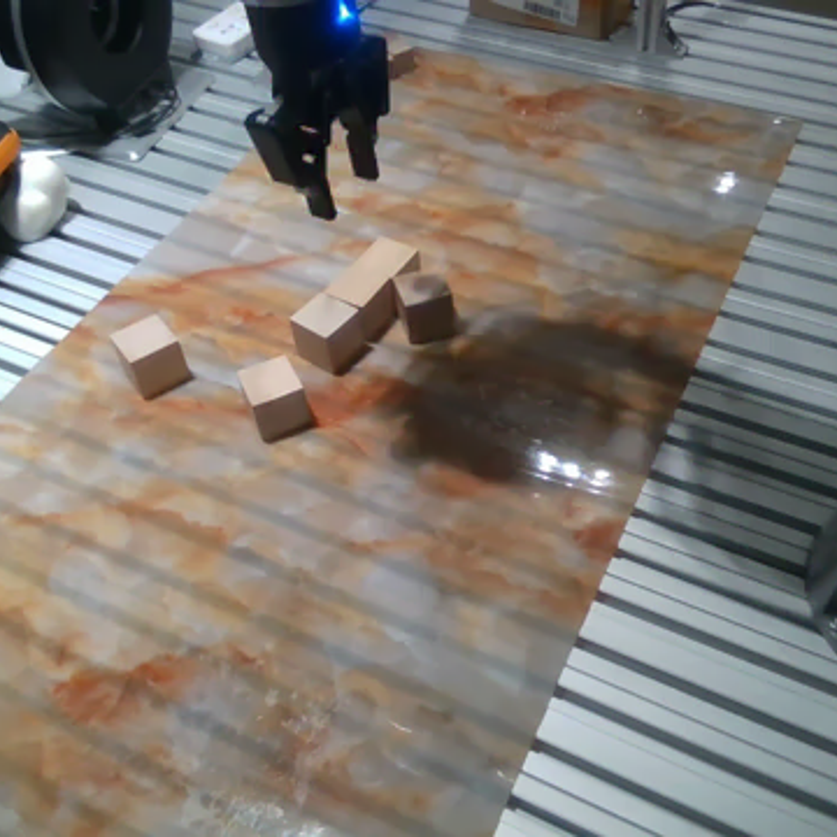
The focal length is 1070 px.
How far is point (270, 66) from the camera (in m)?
0.733
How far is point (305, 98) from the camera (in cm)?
74.8
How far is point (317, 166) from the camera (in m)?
0.780
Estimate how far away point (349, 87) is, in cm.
77.3
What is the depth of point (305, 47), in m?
0.714
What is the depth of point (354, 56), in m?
0.780
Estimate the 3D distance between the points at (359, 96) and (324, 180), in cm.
6.6
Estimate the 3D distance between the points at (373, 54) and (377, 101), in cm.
3.5
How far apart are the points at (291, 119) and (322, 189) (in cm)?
5.4
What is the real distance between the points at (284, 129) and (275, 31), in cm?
6.4
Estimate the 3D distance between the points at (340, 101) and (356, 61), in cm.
3.2
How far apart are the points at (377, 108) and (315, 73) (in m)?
0.084
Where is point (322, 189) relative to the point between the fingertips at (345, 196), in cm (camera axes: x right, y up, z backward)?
-1.2, -0.3, 4.2
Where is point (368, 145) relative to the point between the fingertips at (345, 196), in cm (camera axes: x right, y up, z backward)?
2.0, 3.7, 1.2
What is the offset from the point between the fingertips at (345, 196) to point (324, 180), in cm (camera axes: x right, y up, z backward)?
-0.9, 0.3, 4.6
